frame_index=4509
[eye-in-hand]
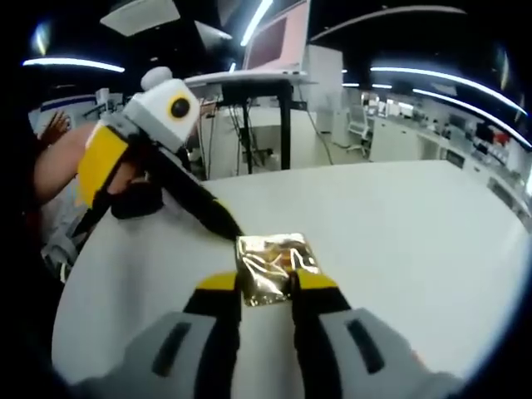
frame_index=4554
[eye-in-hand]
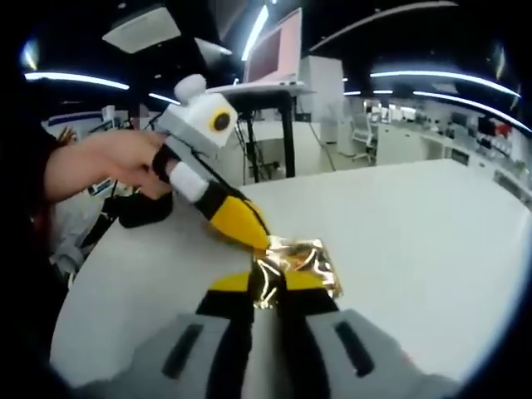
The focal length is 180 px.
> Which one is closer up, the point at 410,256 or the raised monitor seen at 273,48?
The point at 410,256
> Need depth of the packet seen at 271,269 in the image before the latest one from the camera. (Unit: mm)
127 millimeters
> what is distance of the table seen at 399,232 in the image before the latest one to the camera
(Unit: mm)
152 millimeters
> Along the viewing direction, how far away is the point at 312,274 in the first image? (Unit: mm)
106 millimeters
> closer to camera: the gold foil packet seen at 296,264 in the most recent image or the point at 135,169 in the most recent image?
The gold foil packet seen at 296,264 in the most recent image
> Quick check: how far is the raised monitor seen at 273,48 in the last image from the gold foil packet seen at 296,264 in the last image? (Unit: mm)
553 millimeters
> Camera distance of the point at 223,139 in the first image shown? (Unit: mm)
1535 millimeters
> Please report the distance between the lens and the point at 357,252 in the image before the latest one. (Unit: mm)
138 millimeters
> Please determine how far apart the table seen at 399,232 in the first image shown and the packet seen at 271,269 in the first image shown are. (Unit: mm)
150 millimeters
